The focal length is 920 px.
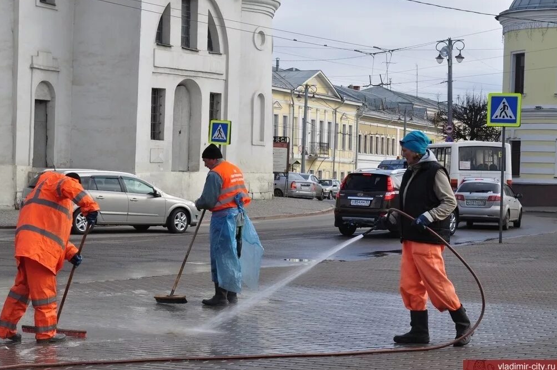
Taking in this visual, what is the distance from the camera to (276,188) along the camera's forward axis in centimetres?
4944

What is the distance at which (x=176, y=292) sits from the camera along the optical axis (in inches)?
457

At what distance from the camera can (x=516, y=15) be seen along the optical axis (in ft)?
154

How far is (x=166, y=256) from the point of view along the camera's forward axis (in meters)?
16.6

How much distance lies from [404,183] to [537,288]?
4944mm

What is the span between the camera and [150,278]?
1297 cm

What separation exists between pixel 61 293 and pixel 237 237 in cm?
226

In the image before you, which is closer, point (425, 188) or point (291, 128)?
point (425, 188)

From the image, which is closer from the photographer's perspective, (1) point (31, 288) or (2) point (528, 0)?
(1) point (31, 288)

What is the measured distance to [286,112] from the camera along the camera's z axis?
71055mm

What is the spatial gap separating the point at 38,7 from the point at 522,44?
26502 mm

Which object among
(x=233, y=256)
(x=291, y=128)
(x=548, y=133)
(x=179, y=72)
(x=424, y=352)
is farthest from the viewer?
(x=291, y=128)

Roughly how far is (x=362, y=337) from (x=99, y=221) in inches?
581

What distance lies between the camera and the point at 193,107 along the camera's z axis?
3667 cm

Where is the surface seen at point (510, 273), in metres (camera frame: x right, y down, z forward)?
(3.67, 1.39, 14.55)

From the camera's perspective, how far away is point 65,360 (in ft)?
22.8

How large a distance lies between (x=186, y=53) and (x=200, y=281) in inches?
931

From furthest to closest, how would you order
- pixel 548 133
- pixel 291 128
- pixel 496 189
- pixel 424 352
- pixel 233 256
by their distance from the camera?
pixel 291 128
pixel 548 133
pixel 496 189
pixel 233 256
pixel 424 352

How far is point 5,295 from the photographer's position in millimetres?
10750

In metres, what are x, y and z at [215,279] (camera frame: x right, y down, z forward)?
(-0.72, 1.09, 10.54)

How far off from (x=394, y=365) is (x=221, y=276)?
3.80 m

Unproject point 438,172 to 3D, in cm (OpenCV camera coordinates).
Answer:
(141, -11, 809)

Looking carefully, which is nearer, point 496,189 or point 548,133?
point 496,189
